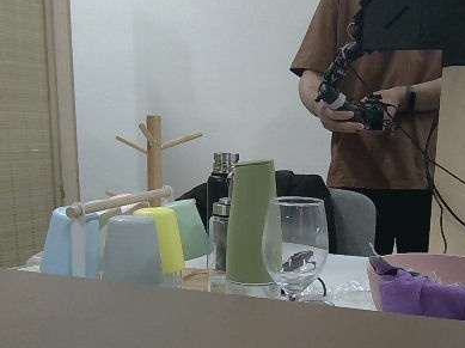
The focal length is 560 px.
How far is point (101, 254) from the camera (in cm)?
73.6
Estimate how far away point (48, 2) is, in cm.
176.8
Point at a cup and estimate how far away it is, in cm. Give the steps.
Location: (132, 246)
Edge pixels: (104, 247), (157, 251)
Size in pixels = √((157 - 104)² + (251 - 247)²) = 53 px
Actual size ≈ 6.3 cm
Depth = focal length × actual size / size in pixels = 560 × 6.3 / 53 = 66.6 cm
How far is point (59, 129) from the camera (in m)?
1.875
